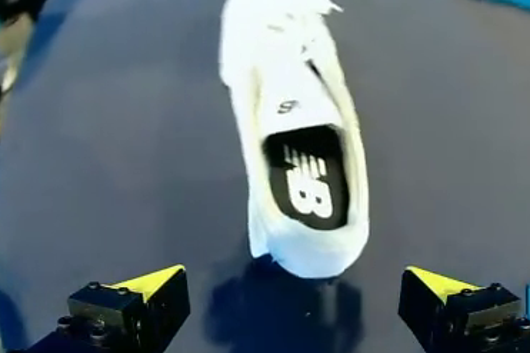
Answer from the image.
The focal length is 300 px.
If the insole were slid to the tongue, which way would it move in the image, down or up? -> up
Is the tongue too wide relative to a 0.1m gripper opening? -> no
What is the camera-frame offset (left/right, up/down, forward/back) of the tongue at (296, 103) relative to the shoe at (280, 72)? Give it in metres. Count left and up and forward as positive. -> [-0.010, -0.024, -0.012]
